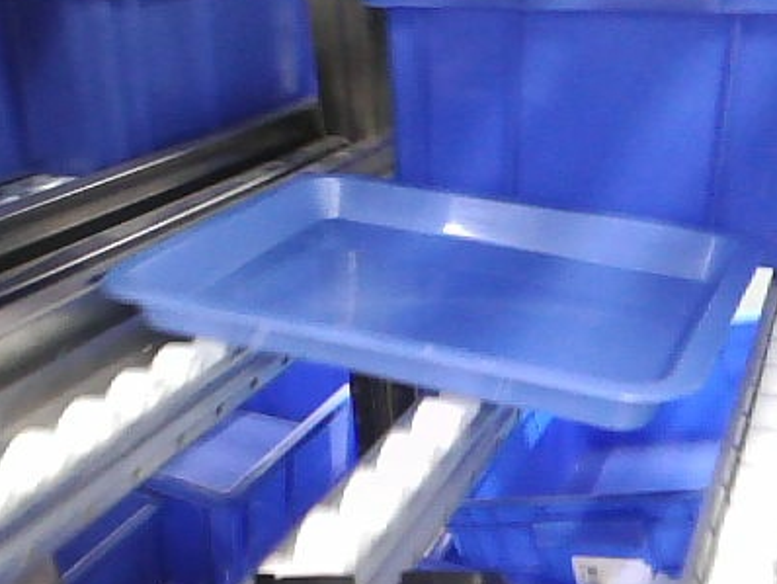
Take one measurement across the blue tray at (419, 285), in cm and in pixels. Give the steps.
Physical span ≈ 32.2 cm
Edge pixels: (166, 238), (720, 341)
Span in pixels = sqrt((720 - 166)^2 + (341 - 238)^2) = 563 px
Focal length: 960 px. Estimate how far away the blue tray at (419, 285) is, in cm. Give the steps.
Depth = focal length * physical span / span in pixels = 960 * 32.2 / 563 = 54.9 cm
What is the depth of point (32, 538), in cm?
42.6
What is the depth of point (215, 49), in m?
0.78
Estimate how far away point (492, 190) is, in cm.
68.4
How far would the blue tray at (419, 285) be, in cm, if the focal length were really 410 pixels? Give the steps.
Depth = focal length * physical span / span in pixels = 410 * 32.2 / 563 = 23.4 cm
